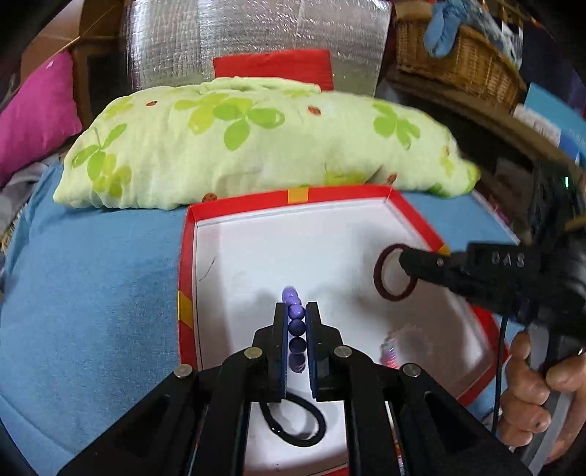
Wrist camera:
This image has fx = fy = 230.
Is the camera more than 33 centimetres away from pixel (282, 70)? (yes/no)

yes

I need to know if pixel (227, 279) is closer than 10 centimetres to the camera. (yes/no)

no

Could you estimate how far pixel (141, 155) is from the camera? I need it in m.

0.214 metres

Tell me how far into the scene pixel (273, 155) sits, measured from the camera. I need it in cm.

25.3 centimetres

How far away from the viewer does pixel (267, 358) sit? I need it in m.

0.078 metres

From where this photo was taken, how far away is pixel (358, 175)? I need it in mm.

283 millimetres

